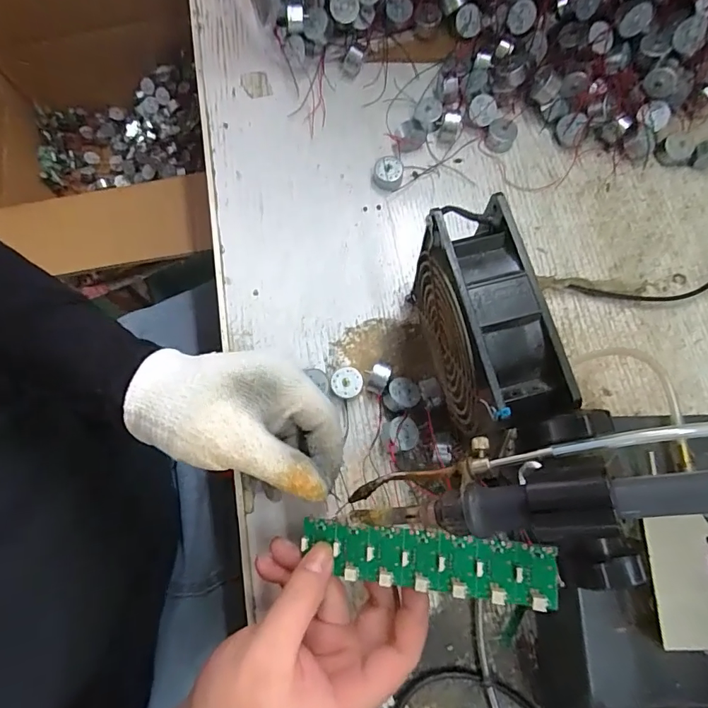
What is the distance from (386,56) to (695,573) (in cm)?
43.0

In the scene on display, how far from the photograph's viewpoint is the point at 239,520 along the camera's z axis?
1.019 feet

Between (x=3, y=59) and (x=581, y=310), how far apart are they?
0.832 meters

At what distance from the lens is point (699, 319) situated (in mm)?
340

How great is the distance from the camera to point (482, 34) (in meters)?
0.386

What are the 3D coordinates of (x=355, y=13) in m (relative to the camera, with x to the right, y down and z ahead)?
(0.001, -0.284, 0.373)

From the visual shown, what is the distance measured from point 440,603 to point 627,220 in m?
0.327

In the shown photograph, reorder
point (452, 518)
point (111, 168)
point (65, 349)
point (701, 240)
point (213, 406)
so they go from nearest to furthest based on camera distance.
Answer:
point (452, 518) → point (213, 406) → point (65, 349) → point (701, 240) → point (111, 168)

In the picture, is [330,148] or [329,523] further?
[330,148]

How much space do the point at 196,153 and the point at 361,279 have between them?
1.457 feet

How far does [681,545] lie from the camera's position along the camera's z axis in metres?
0.215

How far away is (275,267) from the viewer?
0.363 meters

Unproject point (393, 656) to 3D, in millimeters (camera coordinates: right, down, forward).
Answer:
(21, 158, 233)

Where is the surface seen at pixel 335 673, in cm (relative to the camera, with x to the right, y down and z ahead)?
(-1.0, 16.7, 23.3)

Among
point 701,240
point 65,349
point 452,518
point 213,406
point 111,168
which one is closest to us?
point 452,518

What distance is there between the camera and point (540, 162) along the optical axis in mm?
374

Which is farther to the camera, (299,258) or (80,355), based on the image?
(299,258)

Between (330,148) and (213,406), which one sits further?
(330,148)

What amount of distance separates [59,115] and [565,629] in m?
0.933

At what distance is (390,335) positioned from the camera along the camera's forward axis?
34.3 cm

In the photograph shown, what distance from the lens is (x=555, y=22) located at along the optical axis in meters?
0.376

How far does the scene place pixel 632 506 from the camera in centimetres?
16.0

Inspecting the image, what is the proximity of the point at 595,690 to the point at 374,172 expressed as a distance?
0.368 m
